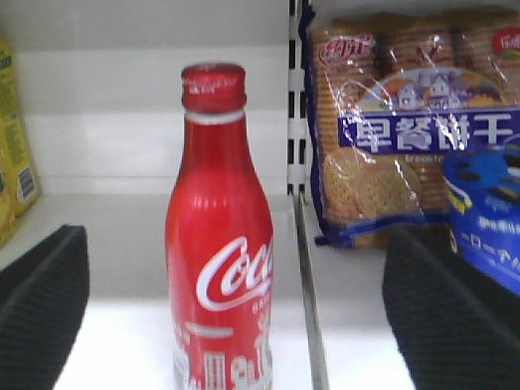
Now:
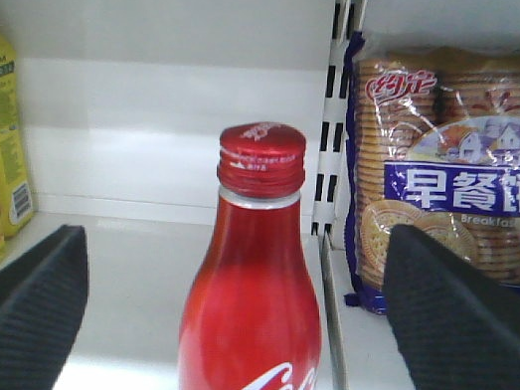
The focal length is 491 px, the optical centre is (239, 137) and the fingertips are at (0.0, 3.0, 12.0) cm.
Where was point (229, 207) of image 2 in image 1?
[192, 125]
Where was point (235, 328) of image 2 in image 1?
[202, 217]
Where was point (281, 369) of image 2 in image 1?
[239, 245]
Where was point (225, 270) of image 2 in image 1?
[193, 175]
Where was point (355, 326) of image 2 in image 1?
[323, 260]
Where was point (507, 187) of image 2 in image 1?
[441, 128]
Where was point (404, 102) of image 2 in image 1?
[350, 63]
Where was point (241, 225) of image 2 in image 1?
[201, 138]
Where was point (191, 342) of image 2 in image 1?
[172, 235]
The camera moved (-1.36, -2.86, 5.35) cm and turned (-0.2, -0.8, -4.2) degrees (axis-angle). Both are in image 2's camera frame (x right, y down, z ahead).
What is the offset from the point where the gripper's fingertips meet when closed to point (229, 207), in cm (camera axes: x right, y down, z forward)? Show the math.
Same point in image 1: (192, 125)
Lens distortion: small
Without the rotation = (192, 125) rotated by (0.2, 0.8, 4.2) degrees = (200, 120)
Disparity in y = 120 - 207 = -87 px
Pixels from centre = 120 - 137 = -17 px
Depth = (focal length * move down - pixels from centre * move ahead) / disparity = (491 * (-2.86) - (-17) * 5.35) / (-87) = (-1404.26 - (-90.95)) / (-87) = -1313.31 / (-87) = 15.1 cm
Right of the camera = (x - centre x) * depth / focal length = (229 - 239) * 15.1 / 491 = -0.3 cm
Down from the camera = (y - centre y) * depth / focal length = (207 - 137) * 15.1 / 491 = 2.2 cm
From the fingertips = (right, down, depth) - fingertips = (-0.3, 2.2, 15.1) - (0.0, 3.0, 12.0) = (-0.3, -0.8, 3.1) cm
Between the fingers? no
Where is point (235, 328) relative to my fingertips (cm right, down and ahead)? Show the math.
Same point in image 1: (202, 217)
Lens distortion: small
Without the rotation = (202, 217) rotated by (0.2, 0.8, 4.2) degrees = (203, 212)
Disparity in y = 212 - 328 = -116 px
Pixels from centre = 212 - 137 = 75 px
Depth = (focal length * move down - pixels from centre * move ahead) / disparity = (491 * (-2.86) - 75 * 5.35) / (-116) = (-1404.26 - 401.25) / (-116) = -1805.51 / (-116) = 15.6 cm
Right of the camera = (x - centre x) * depth / focal length = (235 - 239) * 15.6 / 491 = -0.1 cm
Down from the camera = (y - centre y) * depth / focal length = (328 - 137) * 15.6 / 491 = 6.1 cm
From the fingertips = (right, down, depth) - fingertips = (-0.1, 6.1, 15.6) - (0.0, 3.0, 12.0) = (-0.1, 3.1, 3.6) cm
Between the fingers? no
